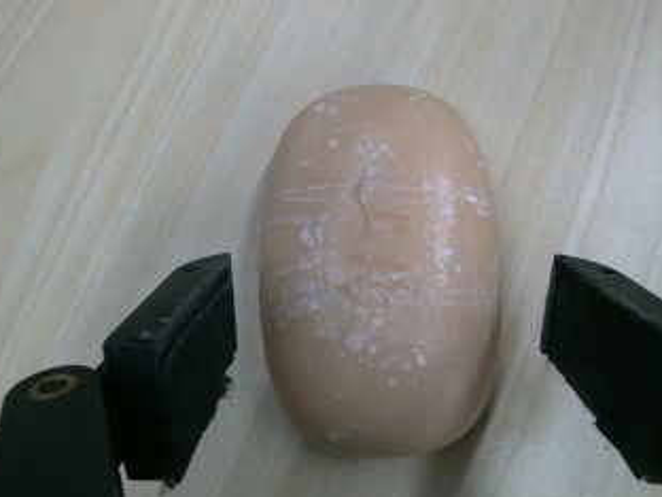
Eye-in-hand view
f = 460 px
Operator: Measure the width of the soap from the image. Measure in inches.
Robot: 2.2 inches.
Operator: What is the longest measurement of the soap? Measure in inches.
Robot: 3.5 inches.
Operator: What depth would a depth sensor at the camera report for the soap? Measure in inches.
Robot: 4.0 inches.
